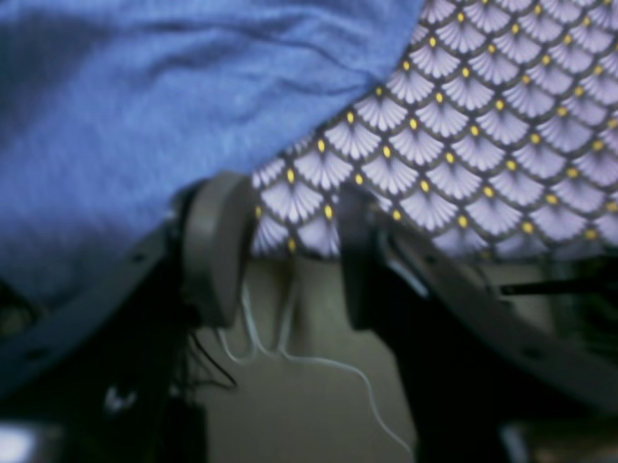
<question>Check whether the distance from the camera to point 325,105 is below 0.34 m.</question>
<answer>Yes</answer>
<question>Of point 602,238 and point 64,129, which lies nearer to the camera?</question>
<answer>Point 64,129</answer>
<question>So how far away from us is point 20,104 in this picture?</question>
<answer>0.179 m</answer>
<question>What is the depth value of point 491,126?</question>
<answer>0.227 m</answer>
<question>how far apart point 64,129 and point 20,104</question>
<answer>0.027 m</answer>
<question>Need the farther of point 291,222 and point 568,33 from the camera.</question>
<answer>Point 568,33</answer>
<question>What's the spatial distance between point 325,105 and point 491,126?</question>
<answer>0.106 m</answer>
